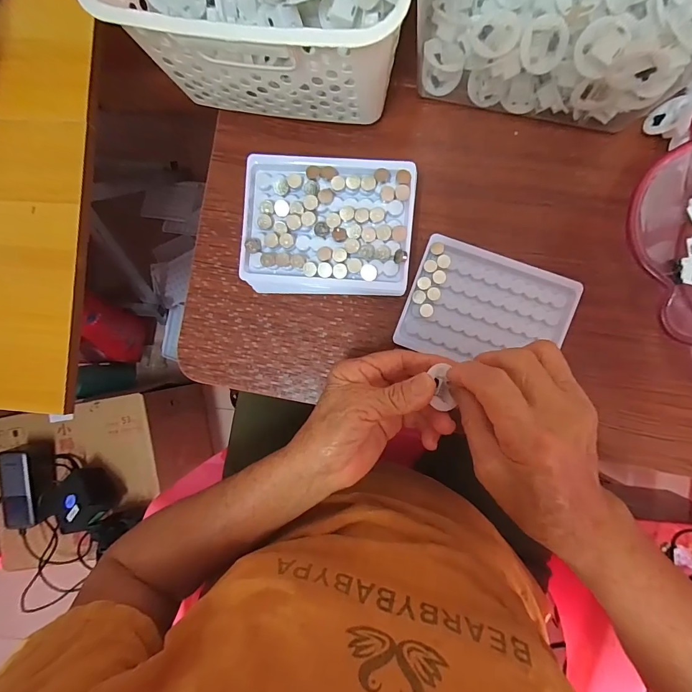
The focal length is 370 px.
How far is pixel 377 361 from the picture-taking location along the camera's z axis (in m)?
0.280

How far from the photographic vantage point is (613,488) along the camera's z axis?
733 mm

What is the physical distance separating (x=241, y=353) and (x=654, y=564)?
0.323 metres

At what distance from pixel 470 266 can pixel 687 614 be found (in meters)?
0.260

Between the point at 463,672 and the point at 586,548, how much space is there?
0.098 metres

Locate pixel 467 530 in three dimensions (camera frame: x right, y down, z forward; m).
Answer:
(0.108, 0.165, 0.333)

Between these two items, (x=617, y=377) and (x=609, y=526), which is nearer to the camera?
(x=609, y=526)

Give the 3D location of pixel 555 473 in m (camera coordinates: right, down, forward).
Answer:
(0.108, 0.066, 0.194)

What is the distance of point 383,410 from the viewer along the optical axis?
0.254m

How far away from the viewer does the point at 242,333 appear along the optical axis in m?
0.338

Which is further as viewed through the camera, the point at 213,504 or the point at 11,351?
the point at 11,351

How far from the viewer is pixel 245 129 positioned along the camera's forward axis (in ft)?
1.108

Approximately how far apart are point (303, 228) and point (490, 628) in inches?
12.00

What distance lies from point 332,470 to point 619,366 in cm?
25.4

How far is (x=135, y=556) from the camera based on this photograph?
290 millimetres

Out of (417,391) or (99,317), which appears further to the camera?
(99,317)

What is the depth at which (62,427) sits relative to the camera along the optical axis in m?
0.677

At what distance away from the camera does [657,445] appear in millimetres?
311

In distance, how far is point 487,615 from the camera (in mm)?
248

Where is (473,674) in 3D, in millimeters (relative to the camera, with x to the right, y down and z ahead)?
(71, 183, 207)

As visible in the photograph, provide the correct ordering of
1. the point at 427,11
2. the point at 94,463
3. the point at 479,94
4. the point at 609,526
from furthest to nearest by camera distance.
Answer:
1. the point at 94,463
2. the point at 479,94
3. the point at 427,11
4. the point at 609,526

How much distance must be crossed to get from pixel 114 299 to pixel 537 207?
0.767m

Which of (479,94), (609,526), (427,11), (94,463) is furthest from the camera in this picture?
(94,463)
